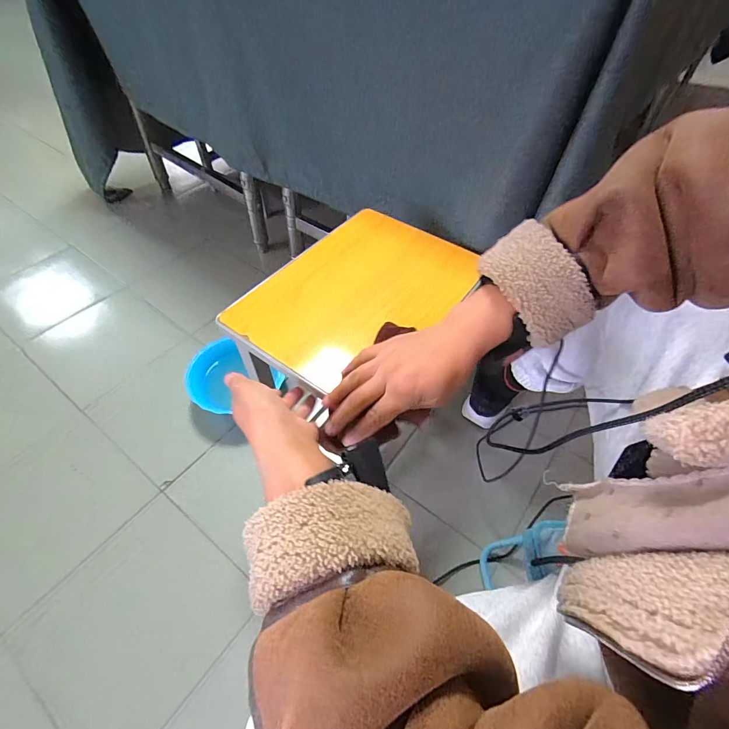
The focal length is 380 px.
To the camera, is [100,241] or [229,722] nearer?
[229,722]

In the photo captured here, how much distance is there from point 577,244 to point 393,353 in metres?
0.18

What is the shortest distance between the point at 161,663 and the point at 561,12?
1079mm

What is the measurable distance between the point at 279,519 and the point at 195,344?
0.88 metres

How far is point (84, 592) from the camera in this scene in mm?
659

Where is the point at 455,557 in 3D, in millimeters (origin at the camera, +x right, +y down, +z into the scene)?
(170, 362, 716)

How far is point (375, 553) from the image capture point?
0.751ft

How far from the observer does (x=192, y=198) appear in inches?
61.10

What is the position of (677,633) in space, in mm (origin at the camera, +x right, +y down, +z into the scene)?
(118, 101, 144)

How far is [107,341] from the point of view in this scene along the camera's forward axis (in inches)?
39.49

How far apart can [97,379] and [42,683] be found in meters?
0.59

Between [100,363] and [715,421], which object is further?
[100,363]

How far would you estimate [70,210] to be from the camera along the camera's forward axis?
132.1 cm

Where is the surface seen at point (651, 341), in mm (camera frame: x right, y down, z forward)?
(360, -29, 481)

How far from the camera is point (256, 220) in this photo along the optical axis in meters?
1.15

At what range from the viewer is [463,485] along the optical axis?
79.2 cm

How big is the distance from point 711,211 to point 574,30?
408 mm

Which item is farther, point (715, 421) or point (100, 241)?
point (100, 241)

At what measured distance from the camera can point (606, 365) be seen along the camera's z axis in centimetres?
54.4

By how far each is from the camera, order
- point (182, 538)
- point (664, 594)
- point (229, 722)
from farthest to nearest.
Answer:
1. point (182, 538)
2. point (229, 722)
3. point (664, 594)

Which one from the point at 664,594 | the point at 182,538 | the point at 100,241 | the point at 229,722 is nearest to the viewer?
the point at 664,594

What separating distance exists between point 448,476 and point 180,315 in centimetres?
84.0

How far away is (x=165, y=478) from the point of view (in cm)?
78.3
